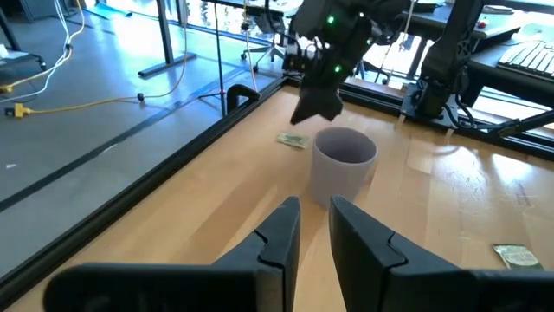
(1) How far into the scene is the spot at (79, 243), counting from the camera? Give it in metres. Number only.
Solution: 0.332
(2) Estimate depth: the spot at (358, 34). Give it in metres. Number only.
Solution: 0.402
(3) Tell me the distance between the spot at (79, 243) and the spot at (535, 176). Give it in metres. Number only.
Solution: 0.781
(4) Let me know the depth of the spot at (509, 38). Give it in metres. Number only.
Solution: 1.054
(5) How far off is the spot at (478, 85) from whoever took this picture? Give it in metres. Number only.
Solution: 0.883
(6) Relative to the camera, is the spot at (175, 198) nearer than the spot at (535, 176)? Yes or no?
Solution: yes
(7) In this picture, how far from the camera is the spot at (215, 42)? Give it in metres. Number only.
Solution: 3.611
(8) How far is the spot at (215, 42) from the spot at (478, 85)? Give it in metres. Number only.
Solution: 3.346
